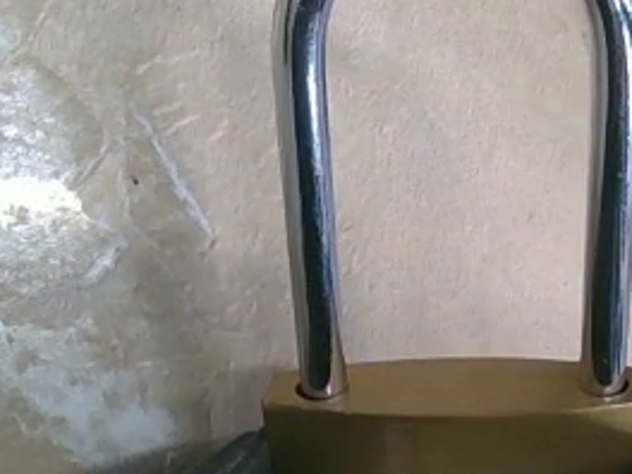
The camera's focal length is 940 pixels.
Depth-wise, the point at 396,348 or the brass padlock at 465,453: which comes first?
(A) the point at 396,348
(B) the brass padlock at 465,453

(B)

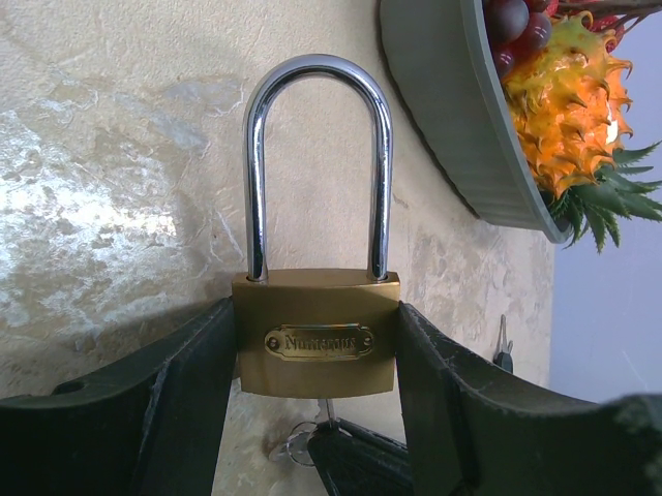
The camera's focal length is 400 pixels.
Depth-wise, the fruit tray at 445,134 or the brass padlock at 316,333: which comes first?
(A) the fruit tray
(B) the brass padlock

(B)

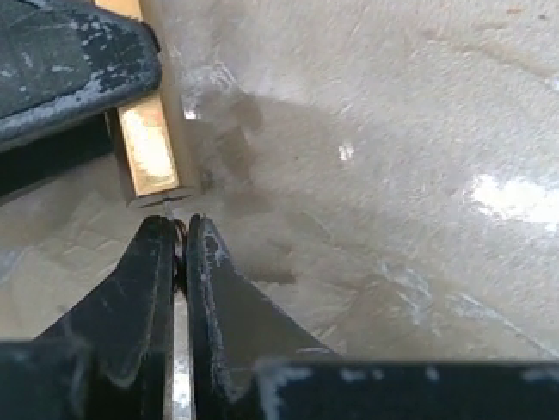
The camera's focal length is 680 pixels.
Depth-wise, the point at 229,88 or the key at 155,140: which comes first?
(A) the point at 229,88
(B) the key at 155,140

(B)

